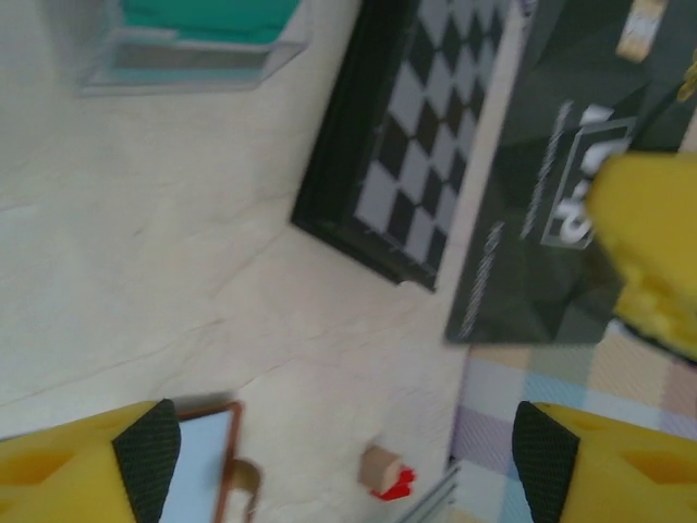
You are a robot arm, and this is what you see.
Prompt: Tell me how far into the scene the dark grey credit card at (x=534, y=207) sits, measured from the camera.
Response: 9.5cm.

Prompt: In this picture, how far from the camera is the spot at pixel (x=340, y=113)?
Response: 30.2cm.

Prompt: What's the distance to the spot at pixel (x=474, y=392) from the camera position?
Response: 71.7cm.

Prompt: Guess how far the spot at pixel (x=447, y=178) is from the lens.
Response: 39.5cm.

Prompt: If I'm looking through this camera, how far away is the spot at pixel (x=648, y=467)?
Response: 6.9cm.

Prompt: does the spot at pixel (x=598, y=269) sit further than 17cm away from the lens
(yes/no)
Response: No.

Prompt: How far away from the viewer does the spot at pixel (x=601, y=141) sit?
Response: 9.3cm.

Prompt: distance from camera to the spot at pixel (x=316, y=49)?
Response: 28.9cm.

